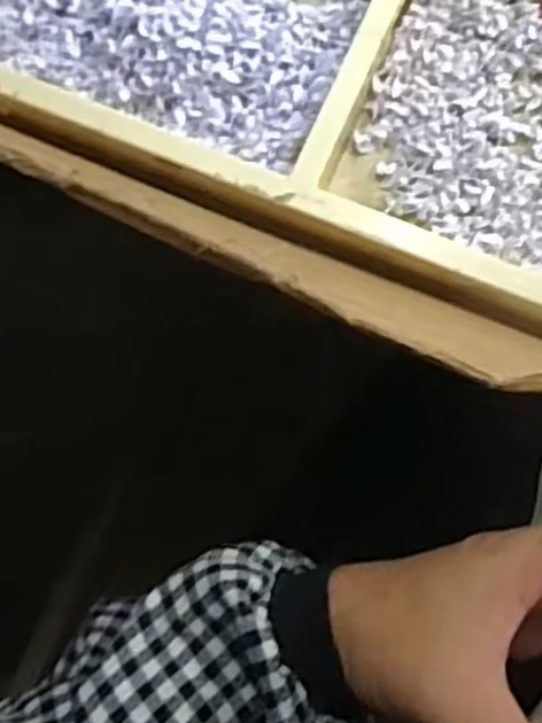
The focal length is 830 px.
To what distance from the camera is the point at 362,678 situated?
0.29m

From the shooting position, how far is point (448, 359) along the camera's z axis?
0.27 metres

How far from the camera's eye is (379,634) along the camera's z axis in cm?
29.5

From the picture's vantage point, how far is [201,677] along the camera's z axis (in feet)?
1.04

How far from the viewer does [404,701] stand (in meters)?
0.28

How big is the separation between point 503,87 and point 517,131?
19mm

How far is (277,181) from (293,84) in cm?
4.5

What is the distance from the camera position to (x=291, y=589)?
1.095 ft

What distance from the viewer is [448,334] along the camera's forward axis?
281 mm

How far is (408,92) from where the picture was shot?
29.8 centimetres

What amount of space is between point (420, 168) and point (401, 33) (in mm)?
56

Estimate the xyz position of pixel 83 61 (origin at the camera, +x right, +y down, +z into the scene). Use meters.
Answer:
(-0.068, -0.111, 0.306)

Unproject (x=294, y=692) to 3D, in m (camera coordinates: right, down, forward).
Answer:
(0.011, 0.104, 0.302)

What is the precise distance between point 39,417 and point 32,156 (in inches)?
15.07

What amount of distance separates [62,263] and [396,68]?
37.3cm

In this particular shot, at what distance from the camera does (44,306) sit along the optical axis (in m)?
0.62

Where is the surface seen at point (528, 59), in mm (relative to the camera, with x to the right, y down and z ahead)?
(99, -116, 296)
